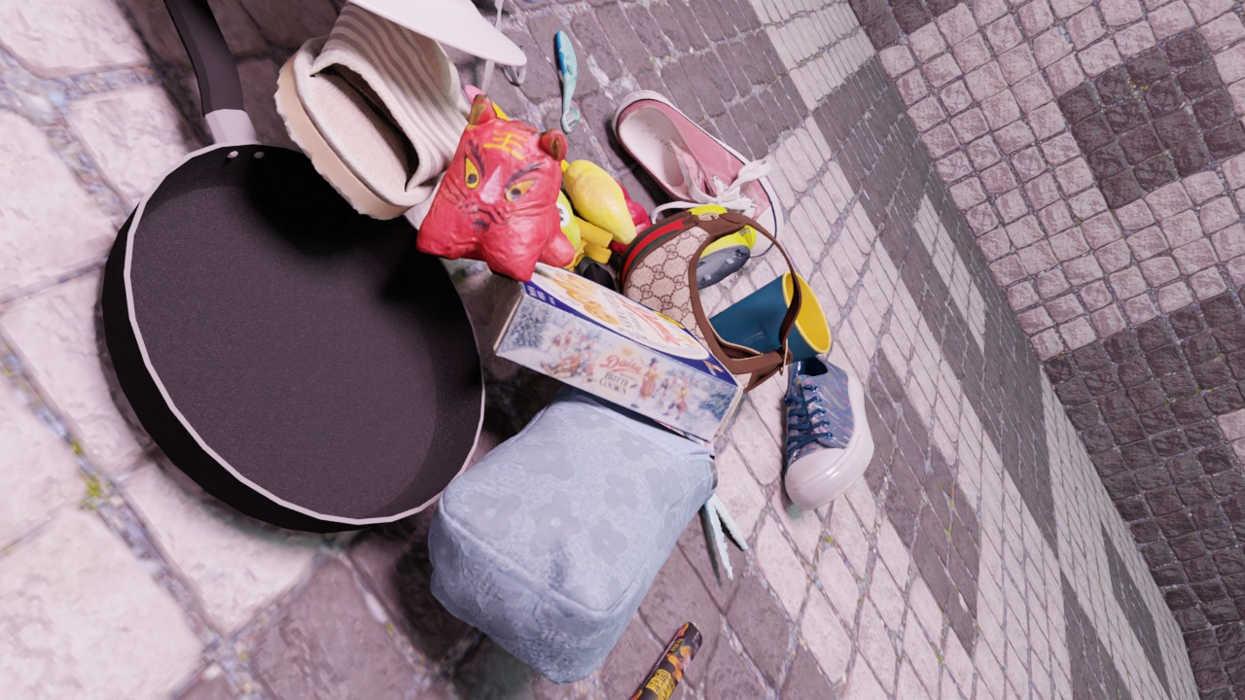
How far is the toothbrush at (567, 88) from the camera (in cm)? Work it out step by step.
Opposite edges: (564, 31), (571, 132)
True size parallel to the image plane ≈ 9.5 cm
Apparent size = √((571 − 564)² + (132 − 31)²) = 101 px
Focal length ≈ 890 px
Depth = focal length × true size ÷ apparent size = 890 × 9.5 ÷ 101 = 83.7 cm
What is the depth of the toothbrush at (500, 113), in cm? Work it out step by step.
Opposite edges: (464, 86), (570, 164)
True size parallel to the image plane ≈ 10.4 cm
Apparent size = √((570 − 464)² + (164 − 86)²) = 132 px
Depth = focal length × true size ÷ apparent size = 890 × 10.4 ÷ 132 = 70.1 cm
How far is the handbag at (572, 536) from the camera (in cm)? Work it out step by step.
Opposite edges: (639, 416), (494, 642)
True size parallel to the image plane ≈ 15.0 cm
Apparent size = √((639 − 494)² + (642 − 416)²) = 269 px
Depth = focal length × true size ÷ apparent size = 890 × 15.0 ÷ 269 = 49.6 cm
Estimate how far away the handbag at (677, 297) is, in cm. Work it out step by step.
Opposite edges: (635, 238), (791, 360)
True size parallel to the image plane ≈ 15.8 cm
Apparent size = √((791 − 635)² + (360 − 238)²) = 198 px
Depth = focal length × true size ÷ apparent size = 890 × 15.8 ÷ 198 = 71.0 cm
